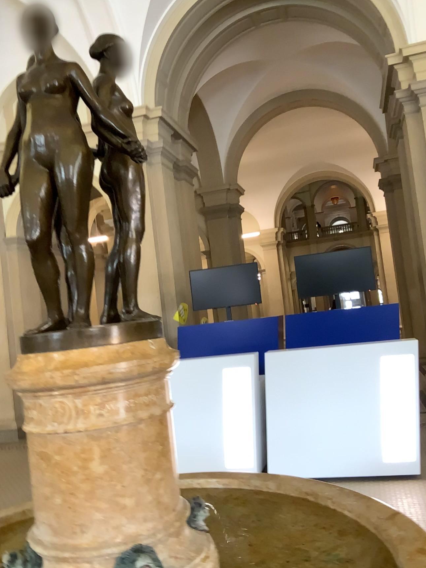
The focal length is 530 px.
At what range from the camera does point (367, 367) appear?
14.9 ft

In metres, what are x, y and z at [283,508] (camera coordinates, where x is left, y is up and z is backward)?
(-0.29, -0.92, -2.16)

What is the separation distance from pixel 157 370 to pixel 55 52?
99 cm

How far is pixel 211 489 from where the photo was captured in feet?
7.95

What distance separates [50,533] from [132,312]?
2.21 ft

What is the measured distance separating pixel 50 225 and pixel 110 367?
444 millimetres

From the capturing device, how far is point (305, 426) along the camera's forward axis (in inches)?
184

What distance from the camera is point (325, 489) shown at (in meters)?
2.15

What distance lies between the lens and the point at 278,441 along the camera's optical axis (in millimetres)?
4735

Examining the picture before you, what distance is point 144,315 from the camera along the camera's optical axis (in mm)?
1688

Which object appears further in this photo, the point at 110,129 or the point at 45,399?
the point at 110,129

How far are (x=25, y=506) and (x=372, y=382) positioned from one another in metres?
3.16

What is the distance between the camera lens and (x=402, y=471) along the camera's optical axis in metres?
4.49

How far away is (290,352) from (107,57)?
11.2 ft

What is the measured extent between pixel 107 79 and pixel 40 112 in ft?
0.93

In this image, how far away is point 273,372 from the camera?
187 inches

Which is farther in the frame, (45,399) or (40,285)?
(40,285)

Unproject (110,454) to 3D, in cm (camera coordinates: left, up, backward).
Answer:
(29, -48, -148)

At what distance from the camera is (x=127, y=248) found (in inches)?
68.0

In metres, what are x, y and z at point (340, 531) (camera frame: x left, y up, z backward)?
(-0.46, -0.89, -1.91)
